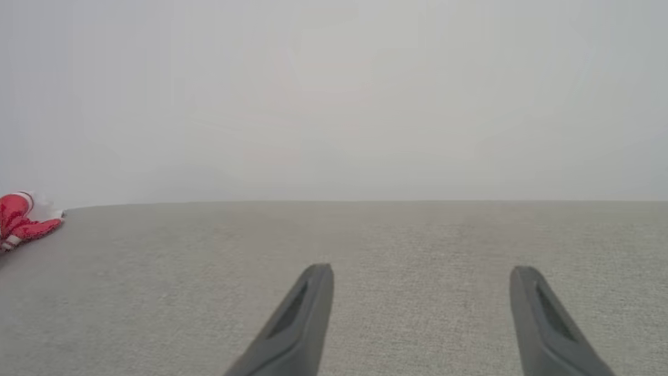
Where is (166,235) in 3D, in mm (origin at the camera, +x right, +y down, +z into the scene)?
(-163, 48, 484)

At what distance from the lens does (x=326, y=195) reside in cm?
66.9

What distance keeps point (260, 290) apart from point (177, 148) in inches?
17.26

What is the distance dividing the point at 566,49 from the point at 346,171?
1.051 ft

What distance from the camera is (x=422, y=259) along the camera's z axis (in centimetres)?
33.3

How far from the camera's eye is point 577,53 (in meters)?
0.46

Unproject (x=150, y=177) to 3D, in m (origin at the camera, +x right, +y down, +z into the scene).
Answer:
(-0.282, -0.016, 0.771)

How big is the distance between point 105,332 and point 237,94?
14.65 inches

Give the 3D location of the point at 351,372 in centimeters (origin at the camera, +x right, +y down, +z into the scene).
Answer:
(1.0, 10.4, 25.5)

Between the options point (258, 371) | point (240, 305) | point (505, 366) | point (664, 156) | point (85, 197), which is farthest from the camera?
point (85, 197)

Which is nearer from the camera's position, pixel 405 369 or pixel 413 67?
pixel 405 369

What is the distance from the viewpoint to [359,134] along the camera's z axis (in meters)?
0.60

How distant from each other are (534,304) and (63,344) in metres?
0.36

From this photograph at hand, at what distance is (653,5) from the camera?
0.41 metres

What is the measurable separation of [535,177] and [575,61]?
0.484 ft

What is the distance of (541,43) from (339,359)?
0.40 m

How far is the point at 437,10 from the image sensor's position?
0.50 m

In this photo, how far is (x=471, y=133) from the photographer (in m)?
0.55

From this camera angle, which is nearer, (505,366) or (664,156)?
(505,366)

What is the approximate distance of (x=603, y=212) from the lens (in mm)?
348

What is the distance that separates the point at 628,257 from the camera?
11.15 inches

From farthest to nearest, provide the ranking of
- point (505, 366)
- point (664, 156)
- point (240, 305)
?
point (664, 156), point (240, 305), point (505, 366)

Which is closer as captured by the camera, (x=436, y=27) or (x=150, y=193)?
(x=436, y=27)
